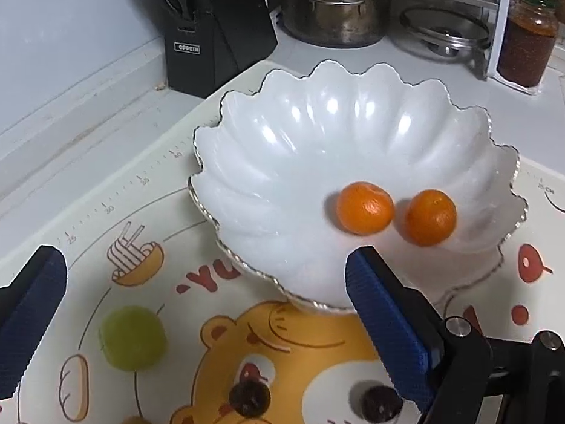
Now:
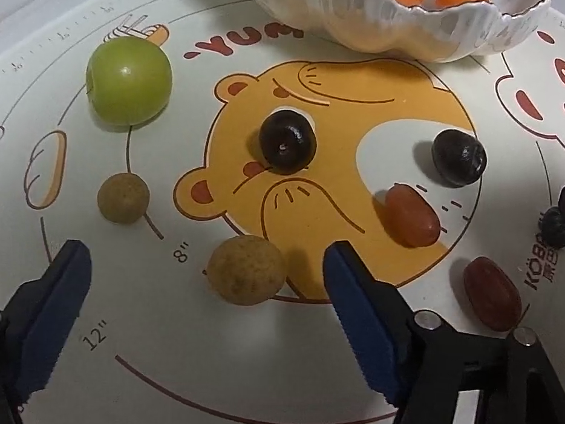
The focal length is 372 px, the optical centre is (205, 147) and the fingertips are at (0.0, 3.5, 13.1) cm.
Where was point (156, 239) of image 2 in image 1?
out of view
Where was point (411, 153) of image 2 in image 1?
[348, 393]
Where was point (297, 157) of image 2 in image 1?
[255, 412]
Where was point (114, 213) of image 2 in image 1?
out of view
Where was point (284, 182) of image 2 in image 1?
[246, 421]
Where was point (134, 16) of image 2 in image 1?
[133, 224]
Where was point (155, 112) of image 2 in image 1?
[154, 362]
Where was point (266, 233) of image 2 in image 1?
out of view
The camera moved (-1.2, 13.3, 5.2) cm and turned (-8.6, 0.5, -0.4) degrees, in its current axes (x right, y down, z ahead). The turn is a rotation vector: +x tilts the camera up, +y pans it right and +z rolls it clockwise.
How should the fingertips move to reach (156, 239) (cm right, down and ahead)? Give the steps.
In image 1: out of view, so can't triangulate
Depth by eye ~ 15.8 cm
Right of the camera = (x - centre x) * depth / focal length = (156 - 205) * 15.8 / 372 = -2.1 cm
Down from the camera = (y - centre y) * depth / focal length = (239 - 147) * 15.8 / 372 = 3.9 cm
Offset = (right, down, depth) - fingertips = (-2.1, 3.9, 15.8) - (0.0, 3.5, 13.1) = (-2.1, 0.4, 2.7) cm
If I closed now, would that point be between the fingertips? no
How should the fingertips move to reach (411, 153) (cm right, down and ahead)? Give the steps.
In image 1: (348, 393)
Lens distortion: too large to triangulate
Depth by eye ~ 16.9 cm
Right of the camera ~ 10.5 cm
Down from the camera ~ 0.3 cm
Offset = (right, down, depth) - fingertips = (10.5, 0.3, 16.9) - (0.0, 3.5, 13.1) = (10.5, -3.2, 3.8) cm
If I closed now, would that point be between the fingertips? no
